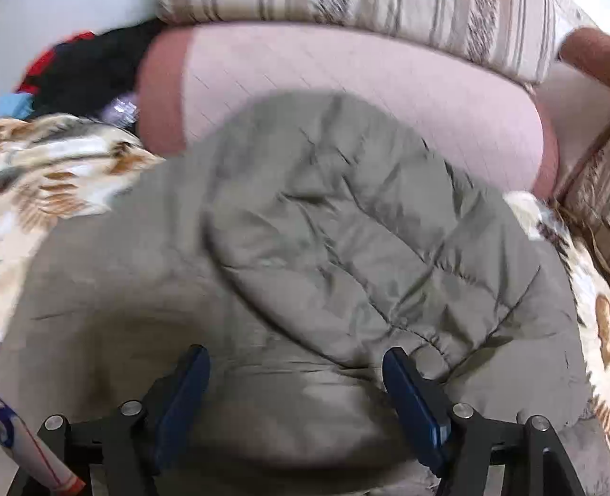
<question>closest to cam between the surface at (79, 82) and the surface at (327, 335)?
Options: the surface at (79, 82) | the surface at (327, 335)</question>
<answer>the surface at (327, 335)</answer>
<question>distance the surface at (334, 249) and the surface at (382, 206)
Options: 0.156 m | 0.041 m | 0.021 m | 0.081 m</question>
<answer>0.041 m</answer>
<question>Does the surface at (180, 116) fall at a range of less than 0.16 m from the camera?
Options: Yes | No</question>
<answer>No</answer>
